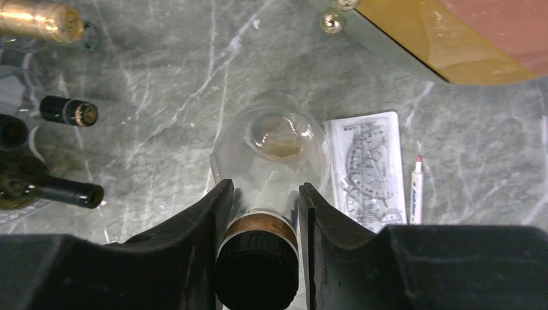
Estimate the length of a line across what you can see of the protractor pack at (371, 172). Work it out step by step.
True span ≈ 8.2 cm
Edges: (332, 177), (402, 169)
Apparent span = √((402 − 332)² + (177 − 169)²) = 70 px
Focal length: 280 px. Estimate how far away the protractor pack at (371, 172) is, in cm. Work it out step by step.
Distance from the camera = focal length × true span ÷ apparent span = 280 × 8.2 ÷ 70 = 32.8 cm
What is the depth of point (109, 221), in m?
0.40
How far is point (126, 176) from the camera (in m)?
0.38
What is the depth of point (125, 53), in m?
0.34
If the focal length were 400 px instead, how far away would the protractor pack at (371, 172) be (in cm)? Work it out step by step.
Distance from the camera = focal length × true span ÷ apparent span = 400 × 8.2 ÷ 70 = 46.9 cm
